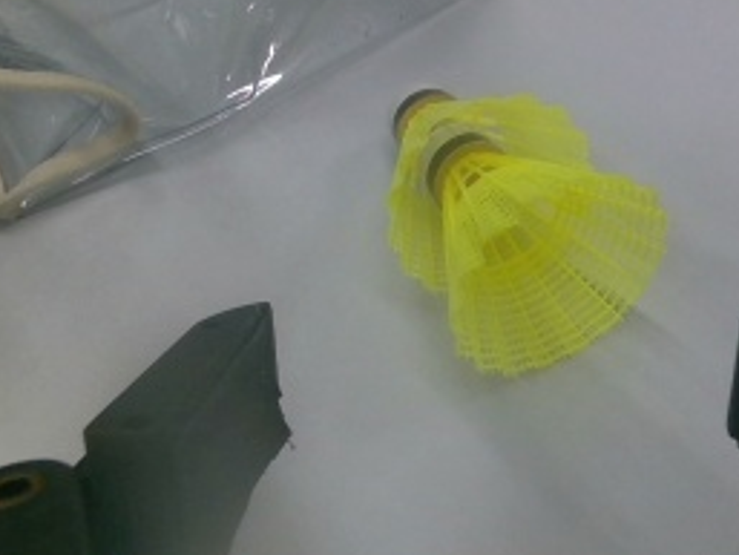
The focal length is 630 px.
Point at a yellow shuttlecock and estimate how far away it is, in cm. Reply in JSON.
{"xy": [547, 225], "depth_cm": 19.7}
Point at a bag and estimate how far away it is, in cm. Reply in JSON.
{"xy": [87, 53], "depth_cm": 29.9}
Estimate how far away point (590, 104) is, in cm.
24.2
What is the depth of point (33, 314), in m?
0.222
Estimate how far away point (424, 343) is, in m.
0.196
